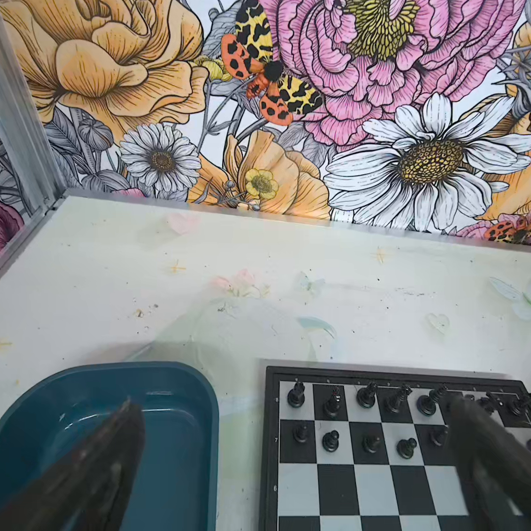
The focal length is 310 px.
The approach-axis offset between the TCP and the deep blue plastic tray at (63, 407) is 13 centimetres.
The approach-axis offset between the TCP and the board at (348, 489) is 10 centimetres.
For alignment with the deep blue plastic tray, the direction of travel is left.
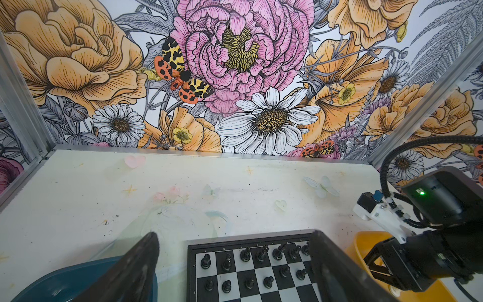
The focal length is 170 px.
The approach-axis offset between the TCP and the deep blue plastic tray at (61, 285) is 7 centimetres.
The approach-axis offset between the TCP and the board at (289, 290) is 10 centimetres.
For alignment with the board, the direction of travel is right.
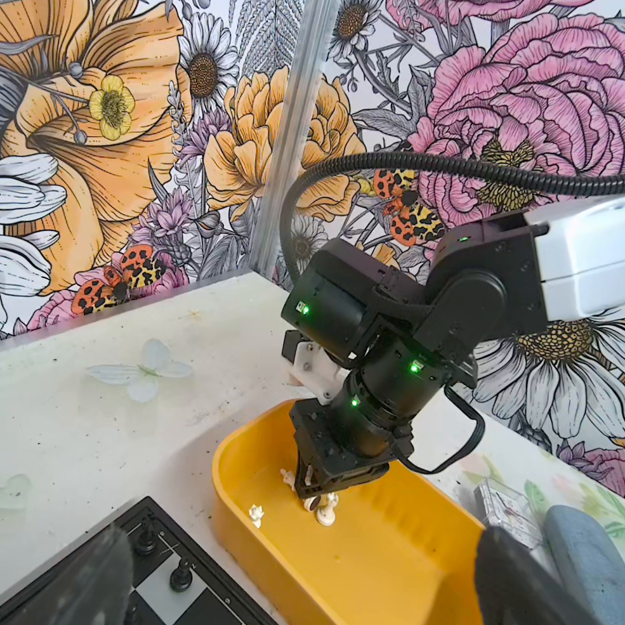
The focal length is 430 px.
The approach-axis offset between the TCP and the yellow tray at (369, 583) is 17 centimetres.
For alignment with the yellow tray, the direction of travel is right.
